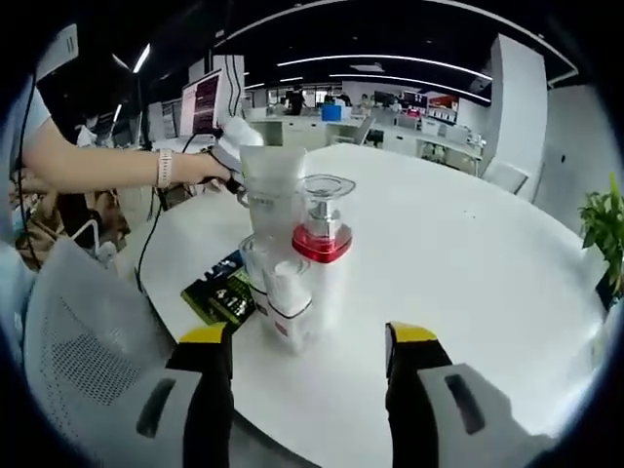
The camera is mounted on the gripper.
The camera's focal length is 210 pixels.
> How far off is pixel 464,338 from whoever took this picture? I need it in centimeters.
approximately 17.8 centimeters
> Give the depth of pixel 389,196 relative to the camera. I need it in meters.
approximately 0.501 meters
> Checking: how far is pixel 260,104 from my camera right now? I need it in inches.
approximately 179.7 inches
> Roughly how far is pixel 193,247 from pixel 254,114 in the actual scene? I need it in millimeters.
approximately 3638 millimeters
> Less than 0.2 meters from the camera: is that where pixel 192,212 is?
no
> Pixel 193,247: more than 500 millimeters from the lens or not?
no
